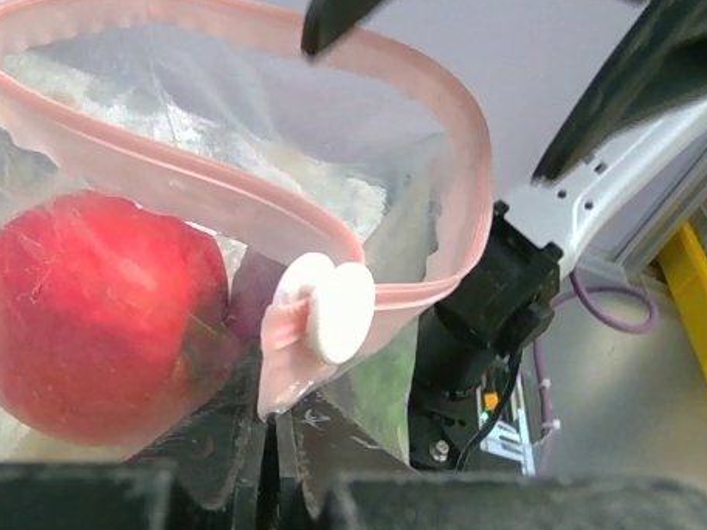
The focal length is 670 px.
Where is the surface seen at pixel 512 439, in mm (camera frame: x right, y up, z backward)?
(123, -138, -539)

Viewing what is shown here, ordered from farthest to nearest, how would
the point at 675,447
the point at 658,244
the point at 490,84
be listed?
the point at 658,244, the point at 490,84, the point at 675,447

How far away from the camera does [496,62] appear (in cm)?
72.0

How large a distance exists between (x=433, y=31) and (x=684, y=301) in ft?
1.334

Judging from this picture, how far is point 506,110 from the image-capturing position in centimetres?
75.0

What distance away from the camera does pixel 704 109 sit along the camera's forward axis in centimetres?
45.3

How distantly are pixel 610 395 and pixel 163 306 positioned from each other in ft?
1.812

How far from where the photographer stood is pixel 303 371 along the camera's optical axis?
0.341 feet

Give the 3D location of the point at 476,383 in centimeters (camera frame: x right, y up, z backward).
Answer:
(9.5, -9.3, -53.5)

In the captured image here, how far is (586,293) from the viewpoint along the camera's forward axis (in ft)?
2.447

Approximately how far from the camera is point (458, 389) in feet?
1.707

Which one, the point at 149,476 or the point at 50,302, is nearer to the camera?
the point at 149,476

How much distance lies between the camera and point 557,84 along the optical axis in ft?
2.390

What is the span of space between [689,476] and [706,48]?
50.5 centimetres

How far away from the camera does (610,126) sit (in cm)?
14.3

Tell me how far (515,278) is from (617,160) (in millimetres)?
102

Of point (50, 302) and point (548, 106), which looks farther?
point (548, 106)

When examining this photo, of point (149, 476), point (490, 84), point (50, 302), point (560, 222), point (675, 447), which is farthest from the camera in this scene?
point (490, 84)

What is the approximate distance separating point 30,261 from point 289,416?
10.1 centimetres

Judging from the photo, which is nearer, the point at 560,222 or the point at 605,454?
the point at 560,222

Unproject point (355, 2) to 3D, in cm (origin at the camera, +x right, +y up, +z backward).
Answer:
(0.0, 6.4, -16.3)

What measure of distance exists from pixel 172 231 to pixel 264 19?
7.5 centimetres

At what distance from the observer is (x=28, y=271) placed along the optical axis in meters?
0.163
